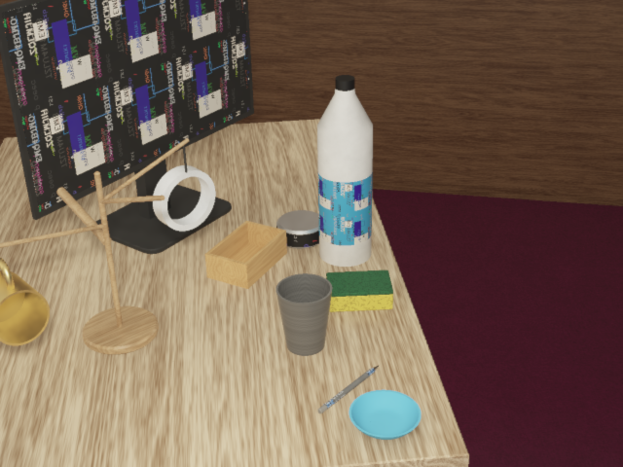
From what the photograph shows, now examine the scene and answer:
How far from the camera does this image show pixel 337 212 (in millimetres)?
1438

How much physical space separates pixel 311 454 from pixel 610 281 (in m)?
2.308

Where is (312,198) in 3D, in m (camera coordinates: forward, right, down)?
(1.704, 0.003, -0.066)

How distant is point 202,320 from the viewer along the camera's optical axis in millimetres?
1356

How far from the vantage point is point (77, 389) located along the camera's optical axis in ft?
3.995

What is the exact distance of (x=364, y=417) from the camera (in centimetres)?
114.8

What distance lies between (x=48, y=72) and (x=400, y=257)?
2141 mm

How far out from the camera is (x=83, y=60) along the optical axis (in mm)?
1385

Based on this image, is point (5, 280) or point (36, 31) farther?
point (36, 31)

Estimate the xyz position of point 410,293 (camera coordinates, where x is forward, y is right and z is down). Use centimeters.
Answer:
(311.0, 34.3, 20.8)

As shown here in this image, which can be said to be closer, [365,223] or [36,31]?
[36,31]

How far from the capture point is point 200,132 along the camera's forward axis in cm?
165.6

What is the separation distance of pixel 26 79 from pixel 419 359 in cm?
69.7

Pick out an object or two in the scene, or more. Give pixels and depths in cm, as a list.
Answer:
- bowl (384, 414): 115.4 cm
- can (300, 229): 152.8 cm

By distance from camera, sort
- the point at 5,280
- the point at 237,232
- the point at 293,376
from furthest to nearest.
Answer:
the point at 237,232, the point at 293,376, the point at 5,280

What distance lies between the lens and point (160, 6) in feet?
4.876

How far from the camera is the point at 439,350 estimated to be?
2.818 metres

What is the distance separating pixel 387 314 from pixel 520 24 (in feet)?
7.585
